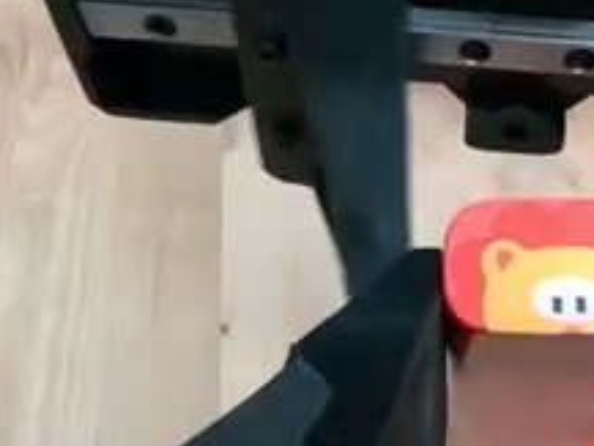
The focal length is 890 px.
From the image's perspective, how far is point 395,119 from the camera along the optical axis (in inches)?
5.58

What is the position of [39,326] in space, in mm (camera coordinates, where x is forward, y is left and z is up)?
(389, 101, -41)

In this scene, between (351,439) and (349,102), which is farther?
(349,102)

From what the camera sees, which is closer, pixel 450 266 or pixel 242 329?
pixel 450 266

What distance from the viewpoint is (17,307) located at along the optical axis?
1.288 ft

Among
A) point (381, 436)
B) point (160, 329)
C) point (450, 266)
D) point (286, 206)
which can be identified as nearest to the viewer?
point (381, 436)

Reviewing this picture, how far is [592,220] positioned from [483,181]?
13.91 inches

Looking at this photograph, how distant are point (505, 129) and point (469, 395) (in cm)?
9.5

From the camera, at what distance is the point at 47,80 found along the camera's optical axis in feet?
1.481

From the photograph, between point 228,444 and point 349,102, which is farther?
point 349,102

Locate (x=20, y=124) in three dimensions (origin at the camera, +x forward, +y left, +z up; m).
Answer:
(0.438, 0.125, 0.047)

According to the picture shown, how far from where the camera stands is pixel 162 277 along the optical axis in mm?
402

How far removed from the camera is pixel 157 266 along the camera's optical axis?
40.5 cm

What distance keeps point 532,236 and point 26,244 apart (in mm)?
345

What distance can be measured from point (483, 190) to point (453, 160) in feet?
0.073

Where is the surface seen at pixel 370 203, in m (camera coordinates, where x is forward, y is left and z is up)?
(0.136, -0.012, 0.003)

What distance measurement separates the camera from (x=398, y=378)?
7.2cm

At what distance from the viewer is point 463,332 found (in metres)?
0.090

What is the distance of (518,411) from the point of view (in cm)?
10.9

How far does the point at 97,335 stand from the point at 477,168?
7.58 inches

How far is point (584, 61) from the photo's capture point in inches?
6.38

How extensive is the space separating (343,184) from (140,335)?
266 mm

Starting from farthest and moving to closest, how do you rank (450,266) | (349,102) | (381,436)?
1. (349,102)
2. (450,266)
3. (381,436)
